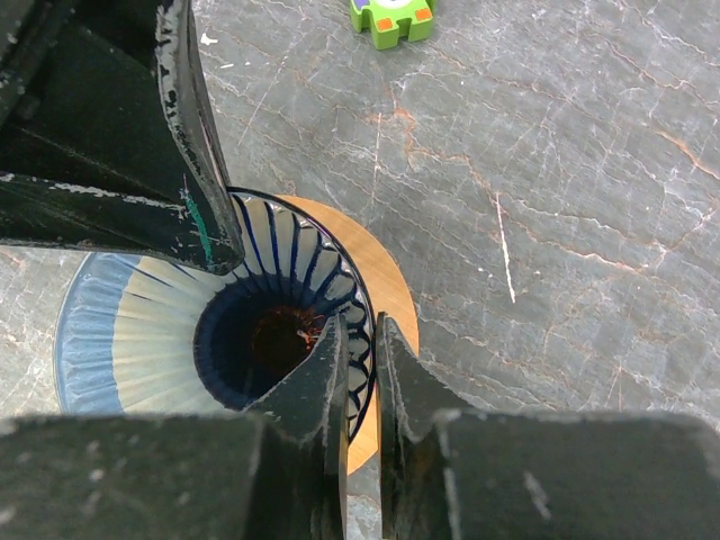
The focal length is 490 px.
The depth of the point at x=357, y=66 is 31.2 cm.
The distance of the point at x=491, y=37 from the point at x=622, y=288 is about 18.2 cm.
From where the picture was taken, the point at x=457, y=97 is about 31.0 cm away.
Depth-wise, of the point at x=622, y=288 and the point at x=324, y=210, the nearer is the point at x=324, y=210.
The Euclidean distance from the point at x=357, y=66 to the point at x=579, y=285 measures 19.6 cm.
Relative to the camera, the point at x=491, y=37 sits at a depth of 31.7 cm.
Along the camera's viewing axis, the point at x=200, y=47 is 31.3 cm out.
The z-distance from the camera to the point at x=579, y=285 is 29.3 cm.
